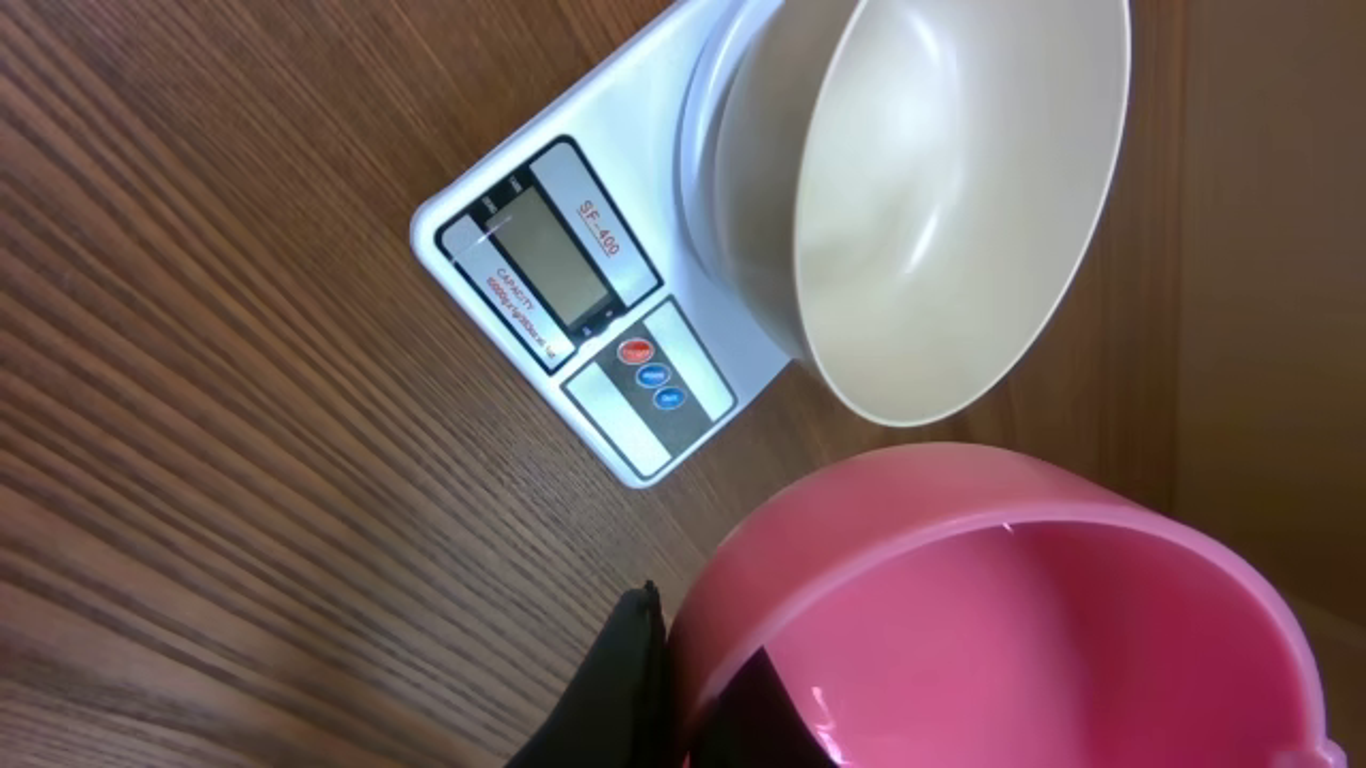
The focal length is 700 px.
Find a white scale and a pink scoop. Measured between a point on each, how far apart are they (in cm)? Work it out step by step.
White scale: pixel (562, 237), depth ~ 23.6 cm
Pink scoop: pixel (997, 621), depth ~ 10.5 cm
Difference across the image ~ 12.5 cm
Depth difference = 23.6 - 10.5 = 13.1 cm
Straight-line distance = sqrt(difference across the image**2 + depth difference**2) = sqrt(12.5**2 + 13.1**2) = 18.1 cm
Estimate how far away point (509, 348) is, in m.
0.244
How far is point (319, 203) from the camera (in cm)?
20.8
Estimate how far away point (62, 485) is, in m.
0.198
